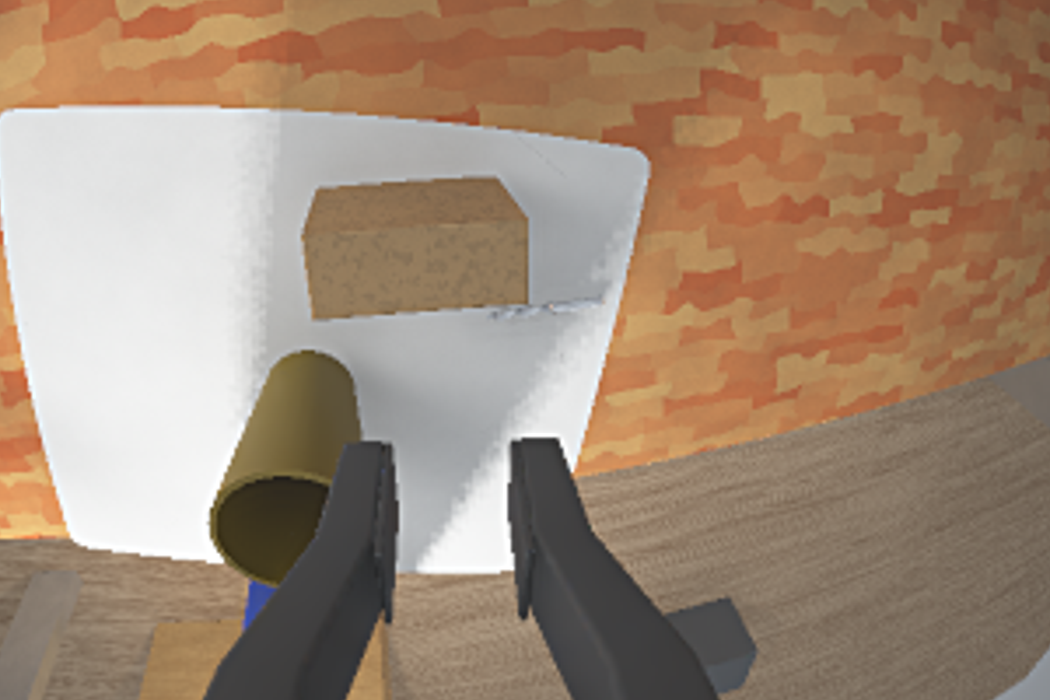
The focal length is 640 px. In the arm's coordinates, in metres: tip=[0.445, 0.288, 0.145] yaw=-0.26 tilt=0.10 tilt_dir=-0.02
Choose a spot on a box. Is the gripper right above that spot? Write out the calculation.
Box: at (414, 246)
Spot straight below the gripper: (414, 262)
Offset right in the image ≈ 0.000 m
Offset up in the image ≈ 0.006 m
Image right, in the arm's axes = (cos(yaw), sin(yaw)) = (cos(-0.26), sin(-0.26)) = (0.966, -0.257)
Image up, in the arm's axes = (-sin(yaw), cos(yaw)) = (0.257, 0.966)
Move = offset right × image right + offset up × image up = 0.000 × (0.966, -0.257) + 0.006 × (0.257, 0.966) = (0.002, 0.006) m
New position = tip + move = (0.445, 0.288) + (0.002, 0.006) = (0.447, 0.294) m
Distance to move = √(0.002² + 0.006²) = 0.006 m
Lined up (within 0.02 m)? 0.006 < 0.02, so yes
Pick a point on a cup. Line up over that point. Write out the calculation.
Cup: at (285, 446)
Spot straight below the gripper: (414, 262)
Offset right in the image ≈ -0.054 m
Offset up in the image ≈ -0.061 m
Image right, in the arm's axes = (cos(yaw), sin(yaw)) = (cos(-0.26), sin(-0.26)) = (0.966, -0.257)
Image up, in the arm's axes = (-sin(yaw), cos(yaw)) = (0.257, 0.966)
Move = offset right × image right + offset up × image up = -0.054 × (0.966, -0.257) + (-0.061) × (0.257, 0.966) = (-0.068, -0.045) m
New position = tip + move = (0.445, 0.288) + (-0.068, -0.045) = (0.377, 0.243) m
Distance to move = √((-0.068)² + (-0.045)²) = 0.082 m
Lined up to begin with (within 0.02 m)? 0.082 ≥ 0.02, so no
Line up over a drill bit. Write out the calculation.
Drill bit: at (554, 306)
Spot straight below the gripper: (414, 262)
Offset right in the image ≈ 0.071 m
Offset up in the image ≈ -0.053 m
Image right, in the arm's axes = (cos(yaw), sin(yaw)) = (cos(-0.26), sin(-0.26)) = (0.966, -0.257)
Image up, in the arm's axes = (-sin(yaw), cos(yaw)) = (0.257, 0.966)
Move = offset right × image right + offset up × image up = 0.071 × (0.966, -0.257) + (-0.053) × (0.257, 0.966) = (0.055, -0.069) m
New position = tip + move = (0.445, 0.288) + (0.055, -0.069) = (0.500, 0.219) m
Distance to move = √(0.055² + (-0.069)²) = 0.088 m
Lined up to begin with (within 0.02 m)? 0.088 ≥ 0.02, so no
